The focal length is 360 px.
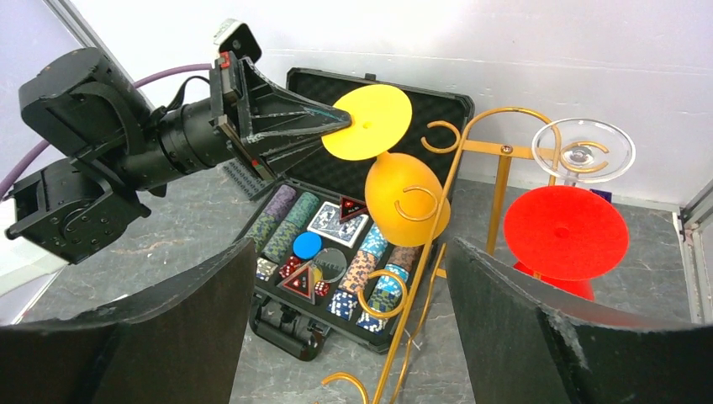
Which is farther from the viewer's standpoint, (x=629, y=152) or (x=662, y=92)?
(x=662, y=92)

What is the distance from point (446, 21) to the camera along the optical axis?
0.509m

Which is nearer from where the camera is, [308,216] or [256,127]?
[256,127]

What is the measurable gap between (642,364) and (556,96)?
1.909 feet

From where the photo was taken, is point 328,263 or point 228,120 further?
point 328,263

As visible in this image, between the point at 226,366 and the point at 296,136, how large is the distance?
0.206 m

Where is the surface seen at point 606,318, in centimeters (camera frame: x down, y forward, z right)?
(2.1, 6.7, 4.7)

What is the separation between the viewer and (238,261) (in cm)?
12.3

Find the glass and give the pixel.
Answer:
[404,198]

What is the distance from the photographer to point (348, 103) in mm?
305

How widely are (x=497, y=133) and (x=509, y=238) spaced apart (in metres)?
0.427

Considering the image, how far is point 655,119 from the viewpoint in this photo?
0.513 meters

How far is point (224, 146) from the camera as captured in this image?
1.008 ft

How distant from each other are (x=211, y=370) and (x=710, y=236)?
0.736 metres

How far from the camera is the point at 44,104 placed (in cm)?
24.4

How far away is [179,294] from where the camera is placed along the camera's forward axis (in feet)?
0.288

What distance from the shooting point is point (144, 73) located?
850mm

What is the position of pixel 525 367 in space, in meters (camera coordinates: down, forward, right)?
(0.036, 0.080, 0.038)
